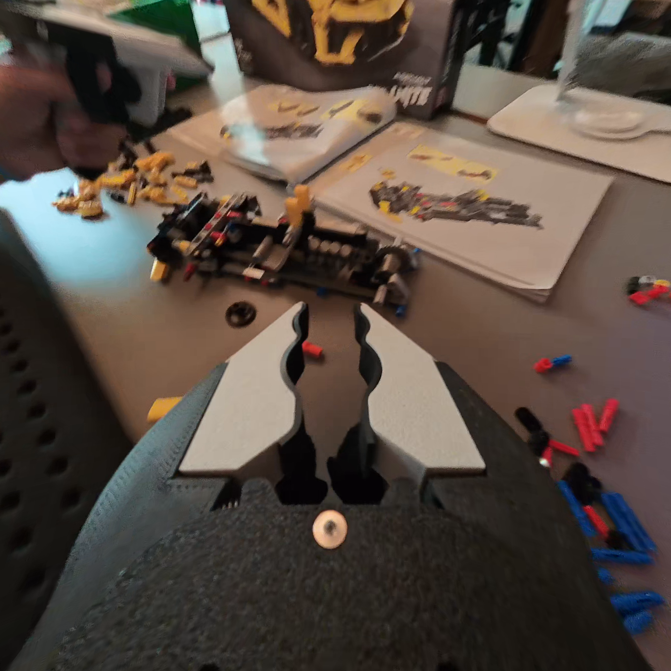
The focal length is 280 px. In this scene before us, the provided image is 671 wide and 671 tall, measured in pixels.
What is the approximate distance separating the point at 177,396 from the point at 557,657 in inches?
8.16

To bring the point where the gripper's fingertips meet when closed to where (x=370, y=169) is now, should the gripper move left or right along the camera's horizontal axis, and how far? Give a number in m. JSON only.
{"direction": "right", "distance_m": 0.040}

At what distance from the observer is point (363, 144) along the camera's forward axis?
1.132 feet

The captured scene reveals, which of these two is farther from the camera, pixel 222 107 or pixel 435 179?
pixel 222 107

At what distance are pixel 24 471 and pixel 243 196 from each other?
0.25 metres

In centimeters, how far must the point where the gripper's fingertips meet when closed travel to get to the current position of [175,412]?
9.4

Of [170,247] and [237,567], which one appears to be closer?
[237,567]

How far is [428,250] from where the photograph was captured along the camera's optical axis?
0.25 meters

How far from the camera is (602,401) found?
173mm

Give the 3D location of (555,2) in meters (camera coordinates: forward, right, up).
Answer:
(1.363, 1.067, 1.613)

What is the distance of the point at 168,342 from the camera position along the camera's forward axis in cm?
21.7

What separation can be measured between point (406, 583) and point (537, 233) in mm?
296

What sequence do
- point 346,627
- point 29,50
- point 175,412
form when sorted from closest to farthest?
point 346,627, point 175,412, point 29,50

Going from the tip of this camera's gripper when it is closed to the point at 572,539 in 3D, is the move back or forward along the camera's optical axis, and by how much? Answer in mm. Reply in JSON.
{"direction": "back", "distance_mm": 101}

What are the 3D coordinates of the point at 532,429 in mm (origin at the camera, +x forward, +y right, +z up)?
(165, 115, -55)

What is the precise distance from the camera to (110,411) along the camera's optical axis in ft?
0.60

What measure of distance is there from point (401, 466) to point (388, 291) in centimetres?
16.7

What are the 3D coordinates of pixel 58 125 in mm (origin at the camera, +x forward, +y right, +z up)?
(237, -233, 176)

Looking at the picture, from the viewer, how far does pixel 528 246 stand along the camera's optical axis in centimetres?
24.3

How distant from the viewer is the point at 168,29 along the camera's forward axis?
0.44 metres

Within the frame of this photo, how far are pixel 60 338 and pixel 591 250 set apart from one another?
0.43m

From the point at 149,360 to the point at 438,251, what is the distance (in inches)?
9.82

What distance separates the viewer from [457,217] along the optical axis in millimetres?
269

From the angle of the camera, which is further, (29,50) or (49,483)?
(29,50)

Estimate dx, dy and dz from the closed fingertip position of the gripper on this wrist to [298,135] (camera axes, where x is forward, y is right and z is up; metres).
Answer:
(0.204, -0.046, 0.238)

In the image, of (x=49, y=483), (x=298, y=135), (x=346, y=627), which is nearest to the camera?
(x=346, y=627)

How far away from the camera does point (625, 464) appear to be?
154 millimetres
